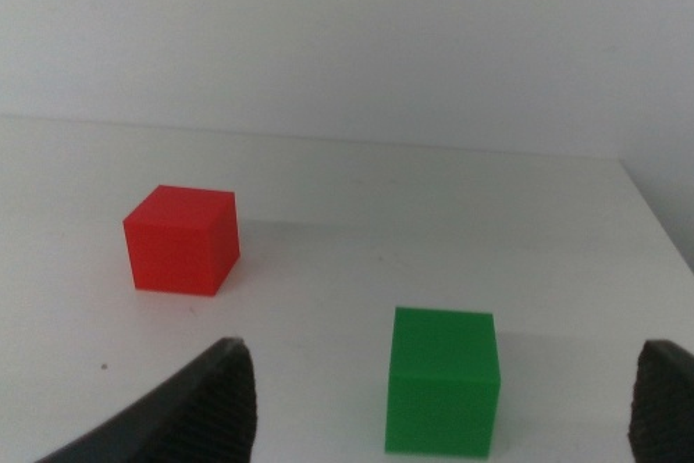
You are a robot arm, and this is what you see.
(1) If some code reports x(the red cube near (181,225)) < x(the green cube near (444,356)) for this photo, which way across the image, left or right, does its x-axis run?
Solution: right
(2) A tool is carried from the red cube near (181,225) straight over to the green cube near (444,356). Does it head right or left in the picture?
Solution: right
